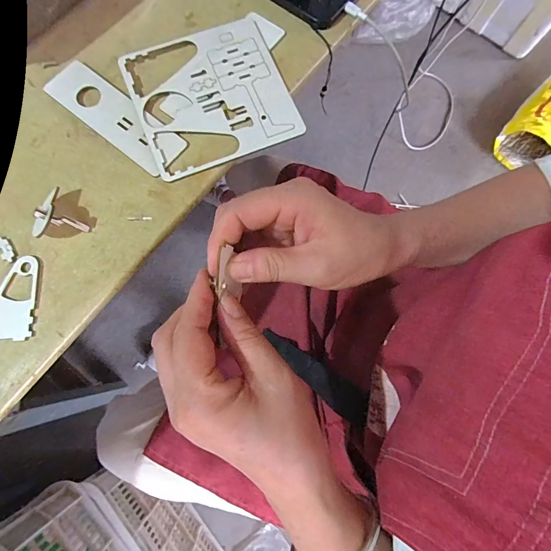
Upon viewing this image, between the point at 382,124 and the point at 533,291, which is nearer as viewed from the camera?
the point at 533,291

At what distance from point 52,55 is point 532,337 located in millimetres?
473

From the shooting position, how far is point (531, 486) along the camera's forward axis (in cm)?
16.3

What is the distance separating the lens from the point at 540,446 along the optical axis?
17.0 cm

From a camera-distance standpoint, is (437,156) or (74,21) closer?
(74,21)

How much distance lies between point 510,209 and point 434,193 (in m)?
0.948

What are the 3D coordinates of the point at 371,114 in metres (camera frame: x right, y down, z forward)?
(0.336, -0.560, 1.230)

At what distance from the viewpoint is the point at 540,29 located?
1.198 metres

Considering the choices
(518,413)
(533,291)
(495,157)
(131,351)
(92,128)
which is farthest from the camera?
(495,157)

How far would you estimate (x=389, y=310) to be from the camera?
0.406 metres

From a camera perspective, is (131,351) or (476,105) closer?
(131,351)

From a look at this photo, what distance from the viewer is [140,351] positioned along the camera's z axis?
3.322ft

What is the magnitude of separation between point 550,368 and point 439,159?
1161mm

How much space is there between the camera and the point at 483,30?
1267 mm

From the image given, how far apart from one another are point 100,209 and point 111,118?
0.300 feet

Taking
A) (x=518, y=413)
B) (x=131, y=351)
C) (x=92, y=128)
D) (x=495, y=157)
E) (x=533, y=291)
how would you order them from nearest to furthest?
(x=518, y=413)
(x=533, y=291)
(x=92, y=128)
(x=131, y=351)
(x=495, y=157)

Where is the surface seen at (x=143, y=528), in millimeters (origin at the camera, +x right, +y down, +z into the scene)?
(-266, 510, 712)

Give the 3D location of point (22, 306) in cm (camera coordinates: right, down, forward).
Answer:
(-20.9, 2.6, 29.1)

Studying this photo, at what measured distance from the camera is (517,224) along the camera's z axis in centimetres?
28.0

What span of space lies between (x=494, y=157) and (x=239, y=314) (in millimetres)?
1289

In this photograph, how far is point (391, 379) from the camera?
0.286 meters

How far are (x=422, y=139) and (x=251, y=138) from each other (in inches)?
41.64

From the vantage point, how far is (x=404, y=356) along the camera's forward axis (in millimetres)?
297
